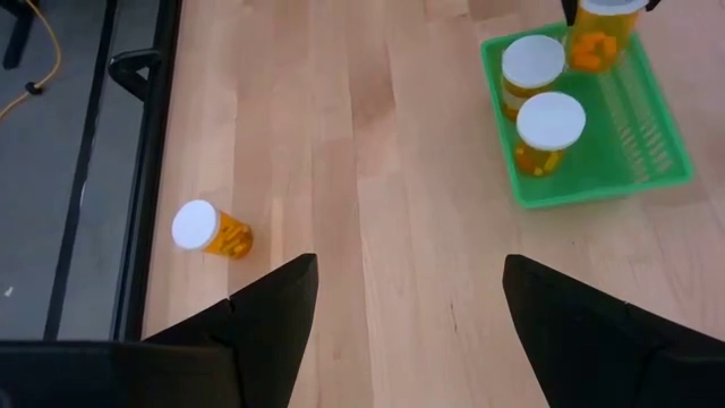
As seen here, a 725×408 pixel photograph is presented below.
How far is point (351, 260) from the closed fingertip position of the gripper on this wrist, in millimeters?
236

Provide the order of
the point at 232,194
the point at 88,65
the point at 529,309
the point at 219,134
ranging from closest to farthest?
1. the point at 529,309
2. the point at 232,194
3. the point at 219,134
4. the point at 88,65

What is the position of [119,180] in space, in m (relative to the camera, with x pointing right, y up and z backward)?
(-1.139, 0.124, -1.681)

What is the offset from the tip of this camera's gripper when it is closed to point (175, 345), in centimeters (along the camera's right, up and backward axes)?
(-4.1, -0.3, 5.0)

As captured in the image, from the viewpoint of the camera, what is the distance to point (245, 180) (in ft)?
1.32

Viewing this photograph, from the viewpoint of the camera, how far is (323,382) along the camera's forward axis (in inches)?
12.33

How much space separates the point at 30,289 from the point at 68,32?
1.53 meters

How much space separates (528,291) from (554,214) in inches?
10.08

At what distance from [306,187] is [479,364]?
8.98 inches

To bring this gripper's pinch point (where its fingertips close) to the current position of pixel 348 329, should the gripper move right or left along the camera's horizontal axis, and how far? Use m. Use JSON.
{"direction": "left", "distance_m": 0.025}

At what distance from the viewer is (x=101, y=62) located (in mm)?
1993

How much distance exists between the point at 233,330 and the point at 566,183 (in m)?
0.32

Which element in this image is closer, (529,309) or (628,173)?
(529,309)

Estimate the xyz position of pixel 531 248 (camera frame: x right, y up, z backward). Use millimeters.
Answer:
(139, -35, -307)

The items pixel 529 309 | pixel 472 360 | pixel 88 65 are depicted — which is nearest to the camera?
pixel 529 309

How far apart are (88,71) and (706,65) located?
255.1cm

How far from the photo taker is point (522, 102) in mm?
299

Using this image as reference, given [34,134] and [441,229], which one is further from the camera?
[34,134]

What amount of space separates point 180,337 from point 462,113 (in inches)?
13.61

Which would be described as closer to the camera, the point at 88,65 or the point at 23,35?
the point at 88,65

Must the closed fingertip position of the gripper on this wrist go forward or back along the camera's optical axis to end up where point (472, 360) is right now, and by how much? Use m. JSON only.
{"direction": "forward", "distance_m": 0.181}

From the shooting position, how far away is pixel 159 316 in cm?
37.3

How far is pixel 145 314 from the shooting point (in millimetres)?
378

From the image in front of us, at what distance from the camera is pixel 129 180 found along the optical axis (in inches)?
65.56

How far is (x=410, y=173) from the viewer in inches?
13.99

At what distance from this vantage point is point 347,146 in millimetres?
383

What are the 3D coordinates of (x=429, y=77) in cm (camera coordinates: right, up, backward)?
(6.7, 13.7, -38.5)
